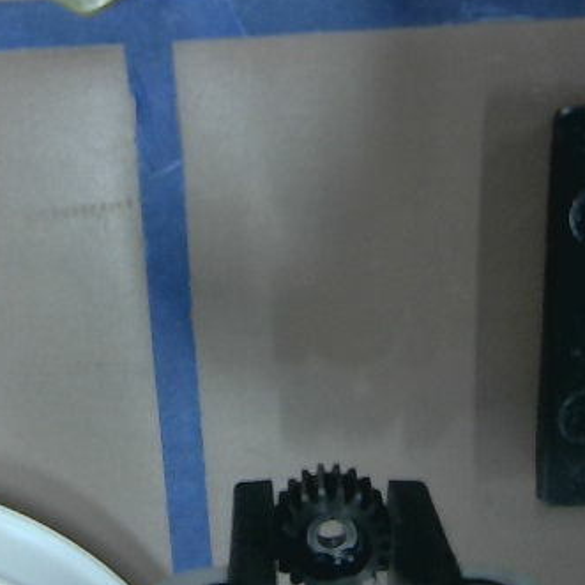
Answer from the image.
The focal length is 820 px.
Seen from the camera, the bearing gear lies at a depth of 15.6 cm.
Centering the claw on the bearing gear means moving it 0.1 cm to the right and 0.3 cm up.
